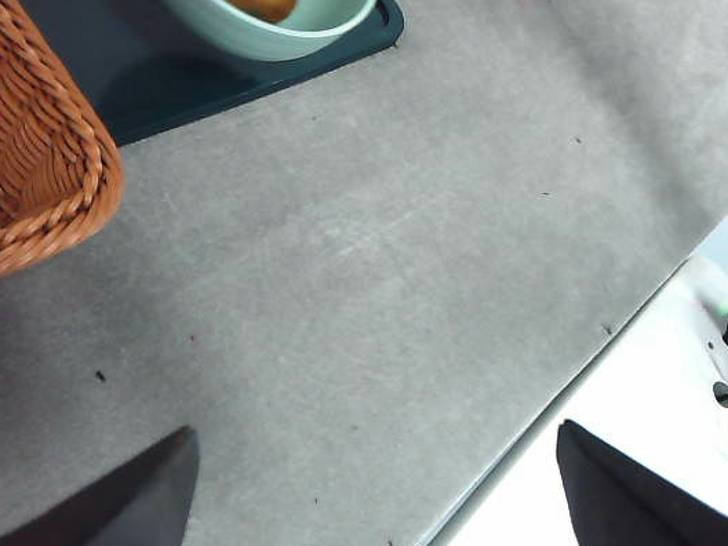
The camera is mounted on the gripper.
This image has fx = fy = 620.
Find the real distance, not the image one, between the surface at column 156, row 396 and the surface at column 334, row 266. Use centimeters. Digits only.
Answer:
11.8
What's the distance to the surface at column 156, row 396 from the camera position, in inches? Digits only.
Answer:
11.1
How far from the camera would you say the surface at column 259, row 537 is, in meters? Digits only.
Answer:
0.276
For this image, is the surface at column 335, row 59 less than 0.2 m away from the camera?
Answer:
no
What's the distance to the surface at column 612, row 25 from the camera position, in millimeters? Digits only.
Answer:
590
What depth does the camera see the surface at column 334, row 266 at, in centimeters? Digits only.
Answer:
35.0
